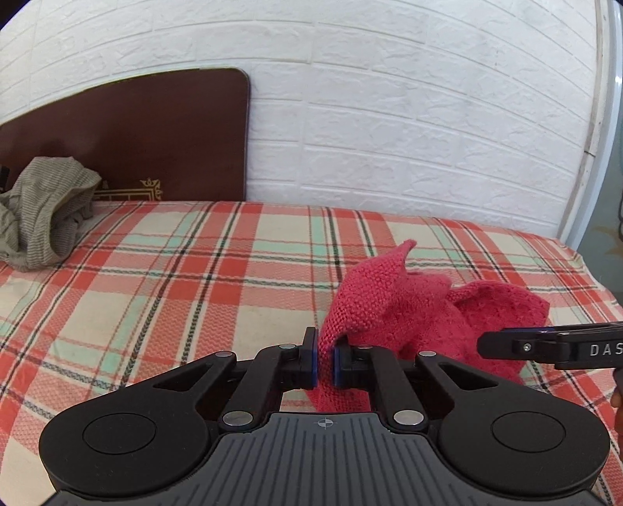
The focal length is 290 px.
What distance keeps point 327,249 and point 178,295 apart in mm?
202

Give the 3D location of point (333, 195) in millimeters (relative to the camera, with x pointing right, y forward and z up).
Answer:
(19, 539, 128)

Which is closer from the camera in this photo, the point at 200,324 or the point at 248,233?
the point at 200,324

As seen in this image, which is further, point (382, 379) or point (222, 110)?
point (222, 110)

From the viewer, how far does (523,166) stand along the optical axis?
0.510 meters

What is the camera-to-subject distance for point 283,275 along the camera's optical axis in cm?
33.9

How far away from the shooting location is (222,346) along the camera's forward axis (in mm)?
242

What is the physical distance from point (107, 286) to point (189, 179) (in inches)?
10.81

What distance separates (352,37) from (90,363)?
571mm

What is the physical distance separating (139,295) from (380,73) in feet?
1.615

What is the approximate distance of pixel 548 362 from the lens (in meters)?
0.128

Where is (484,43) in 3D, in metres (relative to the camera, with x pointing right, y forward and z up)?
(0.307, 0.368, 0.421)

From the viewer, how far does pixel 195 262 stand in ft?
1.111

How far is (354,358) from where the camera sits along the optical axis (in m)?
0.108

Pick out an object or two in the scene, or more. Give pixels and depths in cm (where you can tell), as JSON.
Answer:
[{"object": "brown headboard", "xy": [148, 132], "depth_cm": 42.3}, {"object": "plaid bedsheet", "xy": [164, 280], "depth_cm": 30.2}, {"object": "grey-green garment", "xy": [43, 210]}, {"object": "red knit garment", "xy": [413, 308]}, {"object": "white brick wall", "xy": [389, 117], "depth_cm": 46.1}]

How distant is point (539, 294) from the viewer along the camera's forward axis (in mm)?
353

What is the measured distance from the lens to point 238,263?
348mm

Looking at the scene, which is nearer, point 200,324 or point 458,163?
point 200,324
